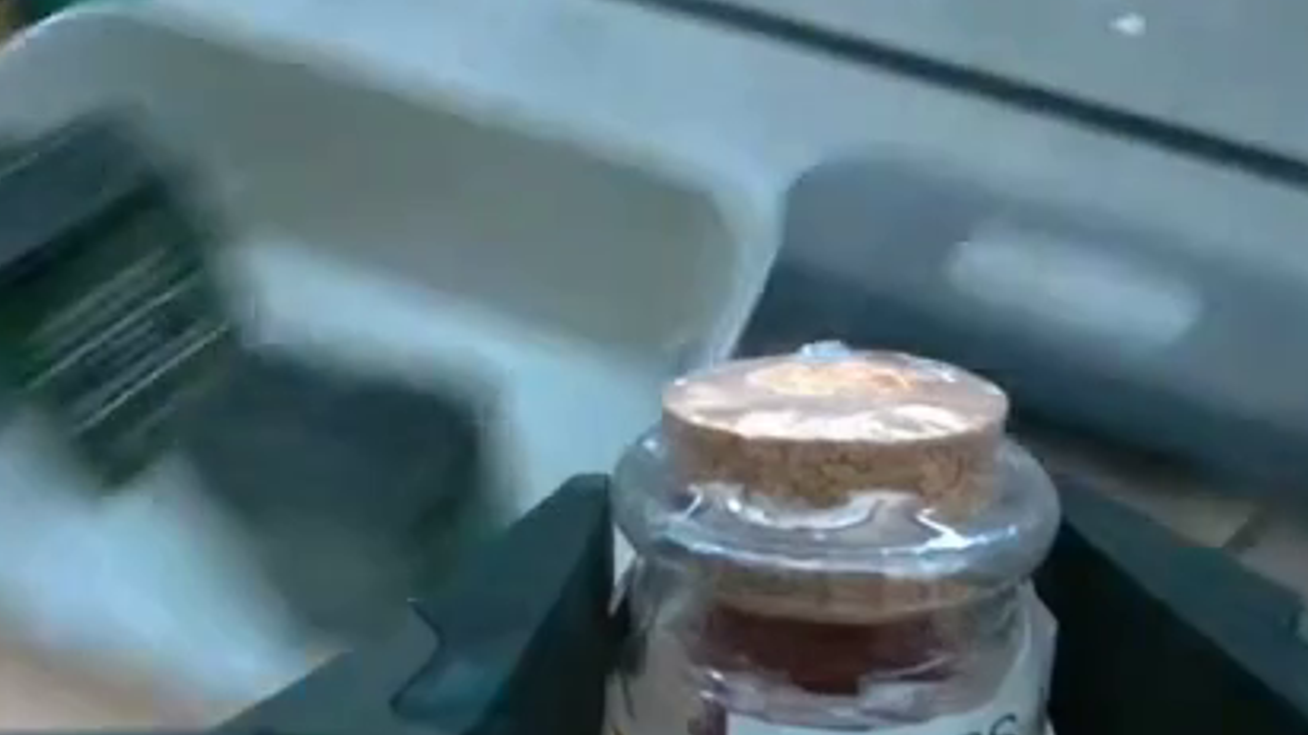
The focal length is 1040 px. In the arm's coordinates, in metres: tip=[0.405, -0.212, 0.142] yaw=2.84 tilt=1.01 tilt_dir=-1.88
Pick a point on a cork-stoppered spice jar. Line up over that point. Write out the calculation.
Cork-stoppered spice jar: pixel (806, 644)
Spot straight below the gripper: (819, 533)
Error right in the picture: about -0.004 m
Error up in the picture: about -0.019 m
Picture right, in the arm's axes = (cos(yaw), sin(yaw)) = (cos(2.84), sin(2.84)) = (-0.955, 0.297)
Picture up, in the arm's axes = (-sin(yaw), cos(yaw)) = (-0.297, -0.955)
Move = error right * picture right + error up * picture up = -0.004 * (-0.955, 0.297) + (-0.019) * (-0.297, -0.955) = (0.009, 0.017) m
New position = tip + move = (0.405, -0.212) + (0.009, 0.017) = (0.414, -0.195) m
Length of the move = sqrt(0.009^2 + 0.017^2) = 0.019 m
Lined up already (within 0.02 m)? 0.019 < 0.02, so yes
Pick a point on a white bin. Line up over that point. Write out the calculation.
White bin: pixel (428, 262)
Spot straight below the gripper: (819, 533)
Error right in the picture: about -0.096 m
Error up in the picture: about 0.158 m
Picture right, in the arm's axes = (cos(yaw), sin(yaw)) = (cos(2.84), sin(2.84)) = (-0.955, 0.297)
Picture up, in the arm's axes = (-sin(yaw), cos(yaw)) = (-0.297, -0.955)
Move = error right * picture right + error up * picture up = -0.096 * (-0.955, 0.297) + 0.158 * (-0.297, -0.955) = (0.045, -0.179) m
New position = tip + move = (0.405, -0.212) + (0.045, -0.179) = (0.450, -0.391) m
Length of the move = sqrt(0.045^2 + (-0.179)^2) = 0.185 m
Lined up already (within 0.02 m)? 0.185 >= 0.02, so no
